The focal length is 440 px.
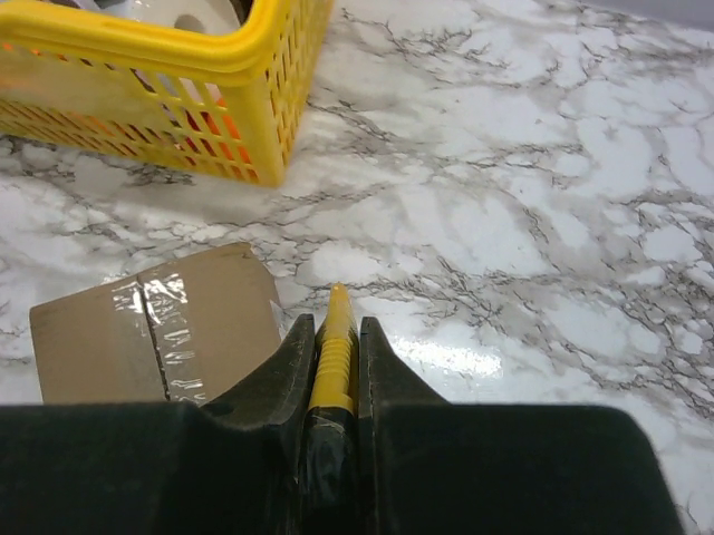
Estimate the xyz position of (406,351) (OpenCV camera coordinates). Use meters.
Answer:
(0.043, 0.076, 0.408)

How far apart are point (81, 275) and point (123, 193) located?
0.090 metres

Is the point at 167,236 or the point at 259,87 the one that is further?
the point at 167,236

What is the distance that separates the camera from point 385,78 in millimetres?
475

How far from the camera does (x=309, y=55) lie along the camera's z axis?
40.9 cm

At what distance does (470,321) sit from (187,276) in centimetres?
25.3

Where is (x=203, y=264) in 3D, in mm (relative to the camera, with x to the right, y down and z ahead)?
(-113, -4, 316)

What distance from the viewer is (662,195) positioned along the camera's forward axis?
1.473 feet

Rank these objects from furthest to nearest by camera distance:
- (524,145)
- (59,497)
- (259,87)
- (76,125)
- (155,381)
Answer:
(524,145) → (76,125) → (155,381) → (259,87) → (59,497)

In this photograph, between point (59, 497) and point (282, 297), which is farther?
point (282, 297)

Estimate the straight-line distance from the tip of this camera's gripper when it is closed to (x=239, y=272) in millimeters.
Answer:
186

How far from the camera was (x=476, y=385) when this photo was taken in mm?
402

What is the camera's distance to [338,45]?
484 millimetres

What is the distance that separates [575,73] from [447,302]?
0.989 ft

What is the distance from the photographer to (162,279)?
31.3 cm

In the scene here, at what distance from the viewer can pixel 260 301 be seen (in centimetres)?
31.1

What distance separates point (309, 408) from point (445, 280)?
0.345 m

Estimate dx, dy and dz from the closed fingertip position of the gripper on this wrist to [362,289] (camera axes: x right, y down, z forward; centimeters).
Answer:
(0.8, -0.1, 27.2)

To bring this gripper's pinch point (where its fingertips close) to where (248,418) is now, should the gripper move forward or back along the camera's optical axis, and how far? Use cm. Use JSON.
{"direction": "back", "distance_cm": 7.8}

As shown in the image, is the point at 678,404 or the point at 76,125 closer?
the point at 76,125

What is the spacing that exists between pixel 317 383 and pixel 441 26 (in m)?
0.506

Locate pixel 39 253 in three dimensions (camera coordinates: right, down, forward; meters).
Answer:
(-0.313, -0.016, 0.423)

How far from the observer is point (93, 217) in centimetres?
43.2

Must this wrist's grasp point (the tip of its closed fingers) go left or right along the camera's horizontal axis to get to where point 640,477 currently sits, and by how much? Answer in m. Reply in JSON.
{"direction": "right", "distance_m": 0.026}

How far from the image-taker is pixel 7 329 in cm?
40.6

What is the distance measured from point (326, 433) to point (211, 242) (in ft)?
1.231

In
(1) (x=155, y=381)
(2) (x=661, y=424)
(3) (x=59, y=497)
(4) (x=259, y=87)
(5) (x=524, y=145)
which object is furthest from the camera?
(5) (x=524, y=145)
